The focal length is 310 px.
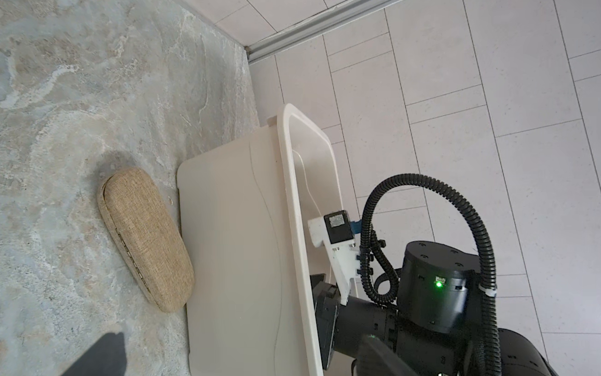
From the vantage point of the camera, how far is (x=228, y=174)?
35.7cm

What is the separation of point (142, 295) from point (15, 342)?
12.1cm

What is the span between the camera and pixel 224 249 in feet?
1.164

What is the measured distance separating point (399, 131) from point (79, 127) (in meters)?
0.583

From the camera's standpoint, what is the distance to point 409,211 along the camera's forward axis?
680mm

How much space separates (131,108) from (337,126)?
470 millimetres

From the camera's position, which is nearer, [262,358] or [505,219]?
[262,358]

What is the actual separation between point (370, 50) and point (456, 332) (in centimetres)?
53.1

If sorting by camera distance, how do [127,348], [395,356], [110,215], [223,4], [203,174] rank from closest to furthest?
1. [395,356]
2. [110,215]
3. [127,348]
4. [203,174]
5. [223,4]

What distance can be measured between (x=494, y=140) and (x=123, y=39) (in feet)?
2.100

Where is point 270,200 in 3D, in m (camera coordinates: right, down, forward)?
(-0.036, 0.012, 0.334)

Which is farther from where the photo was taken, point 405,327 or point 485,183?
point 485,183

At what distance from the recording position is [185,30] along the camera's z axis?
1.525ft

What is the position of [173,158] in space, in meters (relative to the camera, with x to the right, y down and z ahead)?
(-0.174, -0.037, 0.391)

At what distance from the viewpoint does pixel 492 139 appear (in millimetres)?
631

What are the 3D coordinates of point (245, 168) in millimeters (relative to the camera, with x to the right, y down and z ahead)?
(-66, -21, 348)

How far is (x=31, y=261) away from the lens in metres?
0.215

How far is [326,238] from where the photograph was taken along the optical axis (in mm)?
350

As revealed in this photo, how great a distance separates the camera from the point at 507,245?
0.640 m

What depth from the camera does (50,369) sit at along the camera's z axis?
220mm

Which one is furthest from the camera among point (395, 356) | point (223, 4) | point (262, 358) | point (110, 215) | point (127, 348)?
point (223, 4)

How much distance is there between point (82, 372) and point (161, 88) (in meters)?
0.390

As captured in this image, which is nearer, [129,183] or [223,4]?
[129,183]
